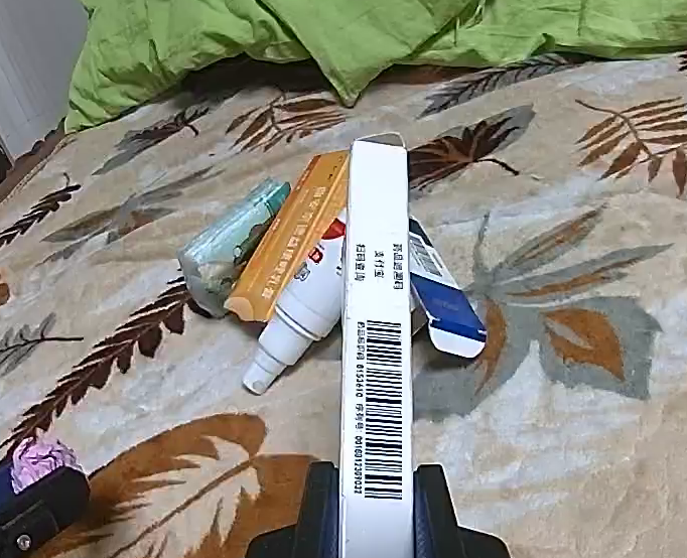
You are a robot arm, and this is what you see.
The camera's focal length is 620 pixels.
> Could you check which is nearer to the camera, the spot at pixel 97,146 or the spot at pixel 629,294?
Closer: the spot at pixel 629,294
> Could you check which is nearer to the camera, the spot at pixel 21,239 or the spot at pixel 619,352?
Closer: the spot at pixel 619,352
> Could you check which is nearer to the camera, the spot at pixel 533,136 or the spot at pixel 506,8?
Closer: the spot at pixel 533,136
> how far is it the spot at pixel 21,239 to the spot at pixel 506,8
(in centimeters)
About 53.0 centimeters.
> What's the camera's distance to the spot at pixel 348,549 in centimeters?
Depth: 10.1 centimeters.
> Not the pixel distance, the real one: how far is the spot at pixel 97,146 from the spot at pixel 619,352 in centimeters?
Approximately 64.6 centimeters.
